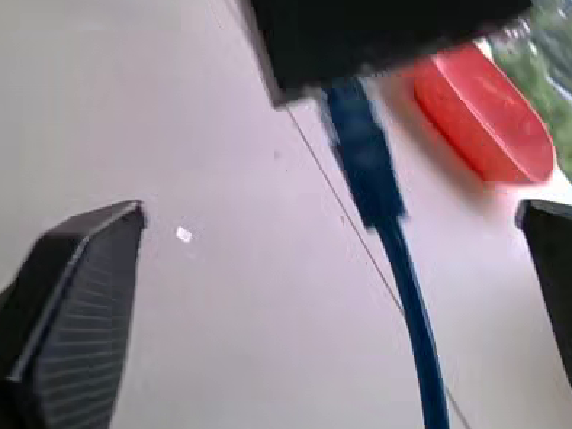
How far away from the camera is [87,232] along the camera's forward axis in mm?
76

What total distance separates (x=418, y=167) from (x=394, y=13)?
372mm

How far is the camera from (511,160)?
1.649ft

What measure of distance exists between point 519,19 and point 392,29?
0.03 meters

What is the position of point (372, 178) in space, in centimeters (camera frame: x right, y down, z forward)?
(1.5, -0.6, 10.3)

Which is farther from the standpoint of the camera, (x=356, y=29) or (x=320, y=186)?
(x=320, y=186)

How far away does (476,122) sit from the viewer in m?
0.50

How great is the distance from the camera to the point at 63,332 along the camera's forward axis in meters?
0.06

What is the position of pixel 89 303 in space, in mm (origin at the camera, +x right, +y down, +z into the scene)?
(-25, 11, 72)

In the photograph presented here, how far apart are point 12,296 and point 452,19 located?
9.1 centimetres

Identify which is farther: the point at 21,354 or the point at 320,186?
the point at 320,186

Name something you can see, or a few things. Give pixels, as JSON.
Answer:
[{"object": "blue Ethernet cable", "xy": [405, 281]}]

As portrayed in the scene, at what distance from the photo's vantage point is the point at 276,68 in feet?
0.35

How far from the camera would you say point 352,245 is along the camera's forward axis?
34.8 centimetres

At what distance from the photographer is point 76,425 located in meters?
0.07

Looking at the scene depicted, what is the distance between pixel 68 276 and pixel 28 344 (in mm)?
11

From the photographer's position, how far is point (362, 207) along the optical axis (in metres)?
0.11

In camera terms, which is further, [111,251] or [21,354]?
[111,251]
